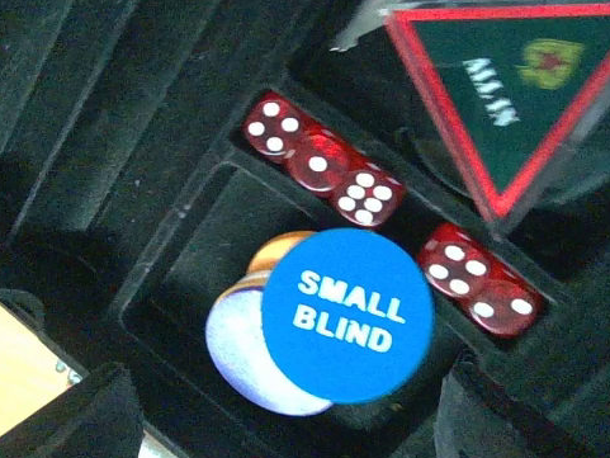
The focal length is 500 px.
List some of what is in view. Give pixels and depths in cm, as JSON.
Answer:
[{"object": "white disc", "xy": [235, 353], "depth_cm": 15.8}, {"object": "orange disc", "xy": [274, 248], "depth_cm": 15.0}, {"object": "red-edged green triangle", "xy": [523, 84], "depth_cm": 12.3}]

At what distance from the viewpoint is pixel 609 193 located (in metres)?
0.136

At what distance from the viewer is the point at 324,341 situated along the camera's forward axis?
0.461 feet

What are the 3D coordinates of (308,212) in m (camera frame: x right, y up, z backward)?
(0.001, 0.005, -0.147)

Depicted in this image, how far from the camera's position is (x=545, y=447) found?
0.063 m

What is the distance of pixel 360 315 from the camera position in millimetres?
141

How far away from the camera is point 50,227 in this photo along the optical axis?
17.0 cm

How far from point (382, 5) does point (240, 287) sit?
89 mm

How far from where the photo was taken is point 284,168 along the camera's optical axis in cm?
14.5

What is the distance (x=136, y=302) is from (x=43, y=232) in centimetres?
4.2

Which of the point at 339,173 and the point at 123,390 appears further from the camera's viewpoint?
the point at 339,173

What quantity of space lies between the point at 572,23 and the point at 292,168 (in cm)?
7.7

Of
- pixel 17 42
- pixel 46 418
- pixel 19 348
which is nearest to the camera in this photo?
pixel 46 418

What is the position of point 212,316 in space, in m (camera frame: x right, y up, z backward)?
(-0.029, -0.027, -0.156)

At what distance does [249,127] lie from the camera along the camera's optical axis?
0.139 m

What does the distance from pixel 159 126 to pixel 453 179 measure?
3.70 inches

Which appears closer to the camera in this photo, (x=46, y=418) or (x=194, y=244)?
(x=46, y=418)

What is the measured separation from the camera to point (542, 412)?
0.157m
